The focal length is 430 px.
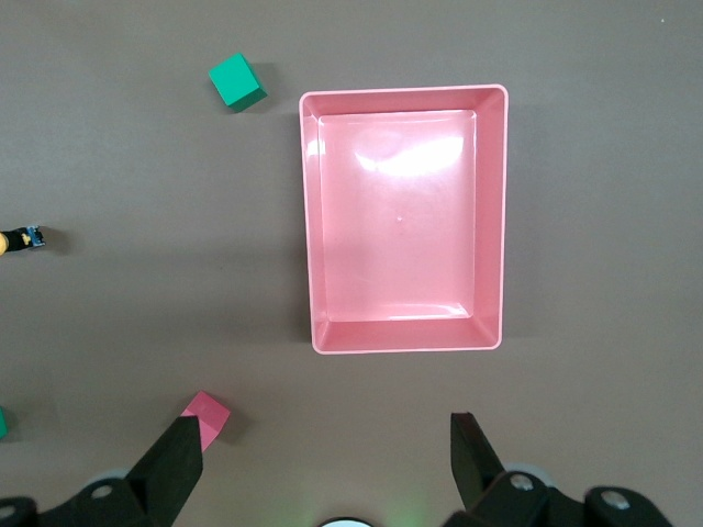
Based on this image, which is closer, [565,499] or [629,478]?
[565,499]

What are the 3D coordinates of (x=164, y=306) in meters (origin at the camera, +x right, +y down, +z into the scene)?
(-0.287, 0.063, 0.639)

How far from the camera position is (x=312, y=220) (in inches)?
21.44

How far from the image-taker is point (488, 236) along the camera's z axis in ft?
1.812

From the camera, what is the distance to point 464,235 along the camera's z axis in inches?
23.80

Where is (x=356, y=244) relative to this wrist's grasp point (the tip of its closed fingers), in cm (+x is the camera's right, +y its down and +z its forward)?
(1.4, -9.0, 44.9)

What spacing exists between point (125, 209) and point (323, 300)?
0.315 meters

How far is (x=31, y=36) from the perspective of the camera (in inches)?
22.23

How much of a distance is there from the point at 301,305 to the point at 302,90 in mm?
302

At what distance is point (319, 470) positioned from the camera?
2.261ft

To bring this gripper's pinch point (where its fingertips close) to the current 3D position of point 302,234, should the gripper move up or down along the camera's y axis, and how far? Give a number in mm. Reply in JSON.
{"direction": "up", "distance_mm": 104}

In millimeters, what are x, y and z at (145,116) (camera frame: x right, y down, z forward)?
(-288, -205, 582)

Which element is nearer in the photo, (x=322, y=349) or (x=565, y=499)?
(x=565, y=499)

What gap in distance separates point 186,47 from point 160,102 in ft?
0.264

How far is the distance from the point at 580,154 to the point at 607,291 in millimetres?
203

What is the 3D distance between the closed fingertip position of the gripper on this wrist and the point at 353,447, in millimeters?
565

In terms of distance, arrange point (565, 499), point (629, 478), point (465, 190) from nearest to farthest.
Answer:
point (565, 499)
point (465, 190)
point (629, 478)

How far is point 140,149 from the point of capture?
0.592 m

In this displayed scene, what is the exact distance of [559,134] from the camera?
0.571m

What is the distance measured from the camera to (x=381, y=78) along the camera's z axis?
0.563 metres

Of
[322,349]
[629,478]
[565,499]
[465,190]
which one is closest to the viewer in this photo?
[565,499]

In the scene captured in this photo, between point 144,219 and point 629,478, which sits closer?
point 144,219

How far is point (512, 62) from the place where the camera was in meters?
0.554

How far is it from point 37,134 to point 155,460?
0.657 m

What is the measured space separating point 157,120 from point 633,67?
0.640 m

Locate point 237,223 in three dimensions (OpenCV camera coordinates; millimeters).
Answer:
(-167, -60, 610)

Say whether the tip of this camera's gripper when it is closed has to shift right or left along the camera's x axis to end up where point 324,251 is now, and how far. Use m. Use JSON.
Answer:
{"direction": "left", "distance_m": 0.032}
